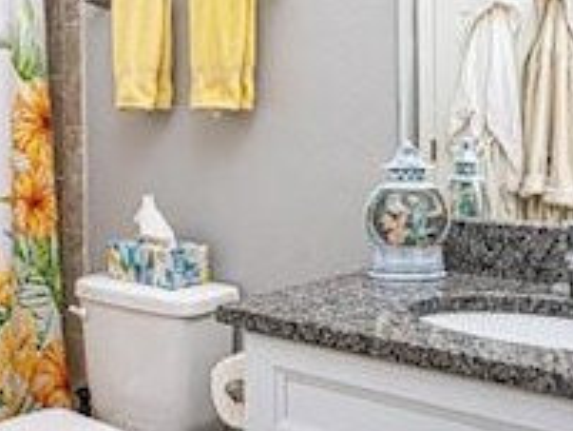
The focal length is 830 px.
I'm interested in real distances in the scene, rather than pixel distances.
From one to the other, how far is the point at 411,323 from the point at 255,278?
27.5 inches

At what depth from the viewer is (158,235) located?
197 centimetres

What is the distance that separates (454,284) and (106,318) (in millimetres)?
809

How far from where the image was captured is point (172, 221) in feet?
6.83

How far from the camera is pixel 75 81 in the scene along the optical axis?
224cm

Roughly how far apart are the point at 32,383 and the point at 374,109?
117cm

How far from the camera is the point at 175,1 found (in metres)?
2.02

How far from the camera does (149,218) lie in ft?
6.50

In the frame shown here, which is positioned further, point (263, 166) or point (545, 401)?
point (263, 166)

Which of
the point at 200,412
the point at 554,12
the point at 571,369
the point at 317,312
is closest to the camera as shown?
the point at 571,369

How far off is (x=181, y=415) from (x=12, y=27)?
1.09m

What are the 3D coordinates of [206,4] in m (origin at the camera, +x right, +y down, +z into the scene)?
(-0.19, -0.48, 1.86)

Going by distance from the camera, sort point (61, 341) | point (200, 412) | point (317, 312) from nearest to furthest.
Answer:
point (317, 312) → point (200, 412) → point (61, 341)

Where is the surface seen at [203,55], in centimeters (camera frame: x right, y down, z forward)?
(-19, -37, 188)

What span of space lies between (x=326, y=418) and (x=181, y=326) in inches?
24.5

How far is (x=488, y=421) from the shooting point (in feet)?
3.76

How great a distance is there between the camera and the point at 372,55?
5.69ft

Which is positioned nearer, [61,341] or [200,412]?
[200,412]

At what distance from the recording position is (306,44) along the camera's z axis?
5.97 ft

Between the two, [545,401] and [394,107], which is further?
[394,107]

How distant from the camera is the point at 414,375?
3.91 feet

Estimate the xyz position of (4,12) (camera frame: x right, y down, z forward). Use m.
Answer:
(-0.75, -0.54, 2.08)

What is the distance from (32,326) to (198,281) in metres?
0.54
